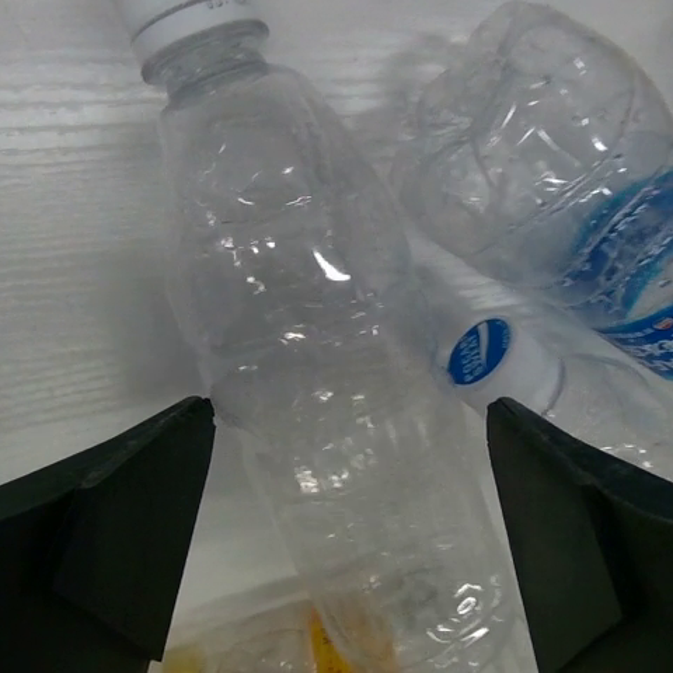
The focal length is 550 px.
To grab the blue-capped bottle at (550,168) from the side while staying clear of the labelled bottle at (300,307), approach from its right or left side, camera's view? right
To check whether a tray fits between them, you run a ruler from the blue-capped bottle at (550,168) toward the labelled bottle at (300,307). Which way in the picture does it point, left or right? left
